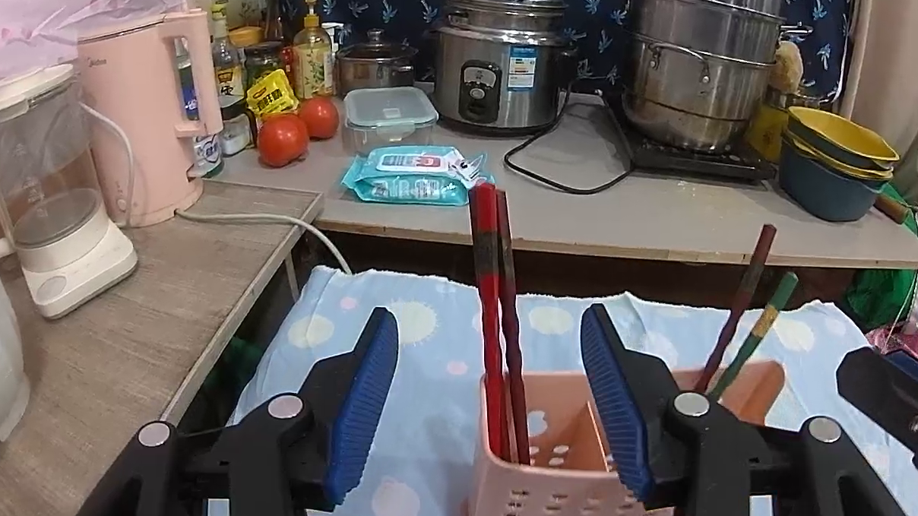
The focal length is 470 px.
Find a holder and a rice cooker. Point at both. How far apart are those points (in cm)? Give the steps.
Holder: pixel (559, 514), depth ~ 19.3 cm
Rice cooker: pixel (504, 58), depth ~ 76.2 cm
Offset in the image plane ~ 38.8 cm
Depth offset = 76.2 - 19.3 = 56.9 cm
Straight-line distance = sqrt(offset in the image plane**2 + depth offset**2) = sqrt(38.8**2 + 56.9**2) = 68.9 cm
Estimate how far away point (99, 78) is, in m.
0.374
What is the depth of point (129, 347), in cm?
30.5
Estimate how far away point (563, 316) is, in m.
0.468
